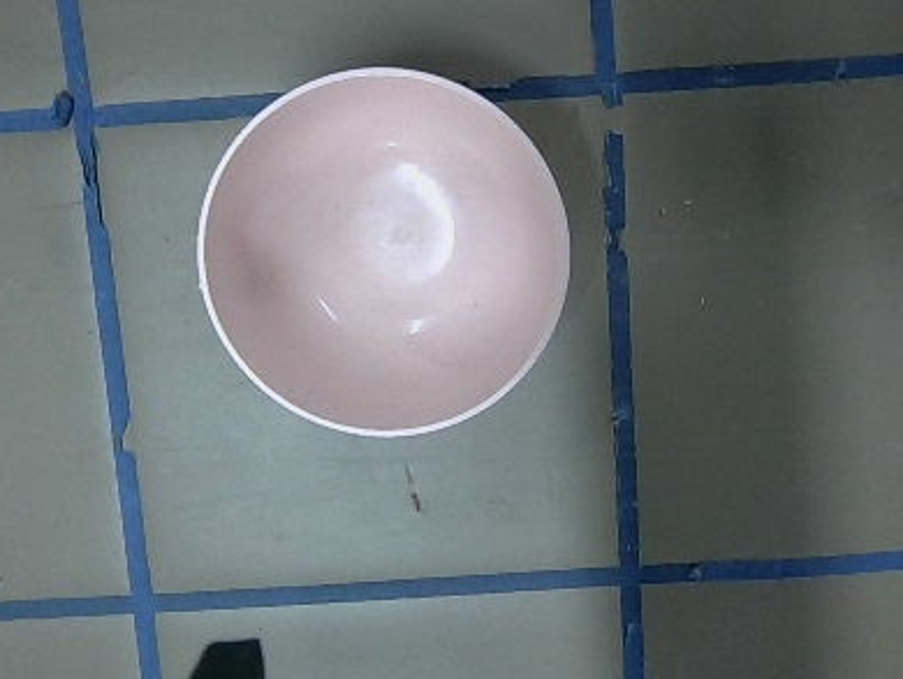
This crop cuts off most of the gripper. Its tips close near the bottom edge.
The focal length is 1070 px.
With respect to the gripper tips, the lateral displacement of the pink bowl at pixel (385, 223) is 0.066 metres left.
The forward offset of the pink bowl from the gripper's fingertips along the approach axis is 0.333 metres.
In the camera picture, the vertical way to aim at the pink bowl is up.
